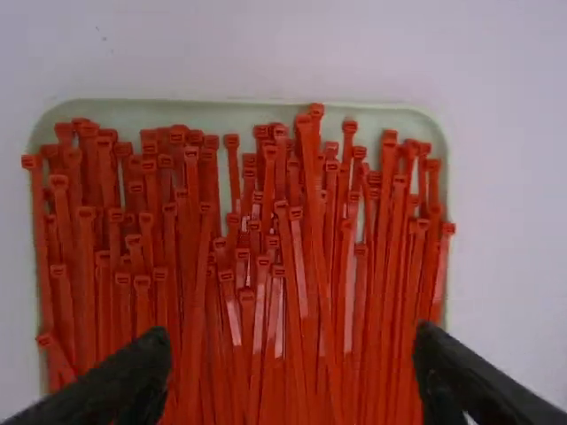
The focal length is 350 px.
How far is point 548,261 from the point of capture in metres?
0.27

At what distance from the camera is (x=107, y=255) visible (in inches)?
8.15

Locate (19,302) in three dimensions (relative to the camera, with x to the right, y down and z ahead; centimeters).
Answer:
(-16.5, 5.2, 20.8)

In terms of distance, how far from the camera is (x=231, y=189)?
226 mm

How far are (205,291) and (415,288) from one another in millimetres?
146

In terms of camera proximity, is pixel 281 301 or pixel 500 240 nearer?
pixel 281 301

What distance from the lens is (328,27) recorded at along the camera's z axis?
0.24 m

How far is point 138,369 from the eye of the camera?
2.74 inches

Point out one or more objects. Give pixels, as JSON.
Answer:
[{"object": "ties", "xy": [238, 265]}]

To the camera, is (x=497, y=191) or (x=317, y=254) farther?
(x=497, y=191)

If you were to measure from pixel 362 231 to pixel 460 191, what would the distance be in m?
0.08

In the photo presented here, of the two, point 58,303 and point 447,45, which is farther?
point 447,45

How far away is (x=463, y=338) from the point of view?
0.26 metres

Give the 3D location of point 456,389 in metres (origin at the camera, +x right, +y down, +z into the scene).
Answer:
(0.029, 0.030, 0.060)

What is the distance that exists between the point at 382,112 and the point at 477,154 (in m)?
0.08

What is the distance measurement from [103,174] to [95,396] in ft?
0.58

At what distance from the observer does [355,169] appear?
0.784 feet

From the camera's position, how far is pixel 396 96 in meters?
0.25
